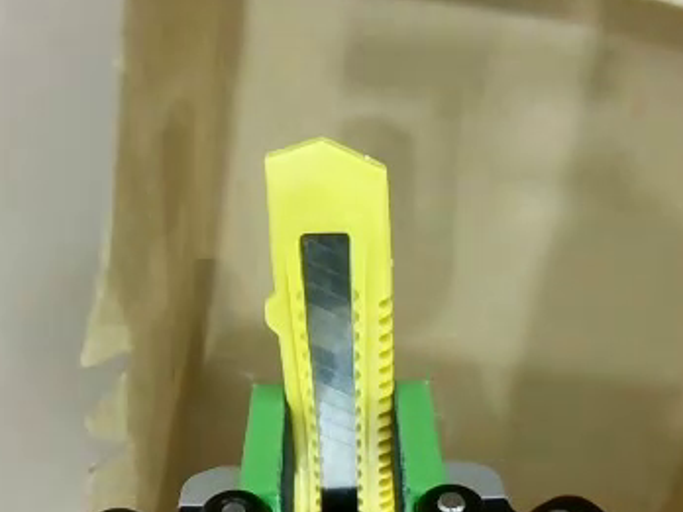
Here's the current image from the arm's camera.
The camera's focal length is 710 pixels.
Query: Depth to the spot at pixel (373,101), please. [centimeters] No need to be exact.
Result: 21 cm
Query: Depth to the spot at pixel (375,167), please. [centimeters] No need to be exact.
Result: 12 cm
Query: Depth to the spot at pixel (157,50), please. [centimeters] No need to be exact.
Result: 15 cm
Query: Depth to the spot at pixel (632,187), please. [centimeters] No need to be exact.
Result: 21 cm
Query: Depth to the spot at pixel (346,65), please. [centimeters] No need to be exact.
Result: 21 cm
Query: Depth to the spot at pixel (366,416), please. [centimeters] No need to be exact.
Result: 13 cm
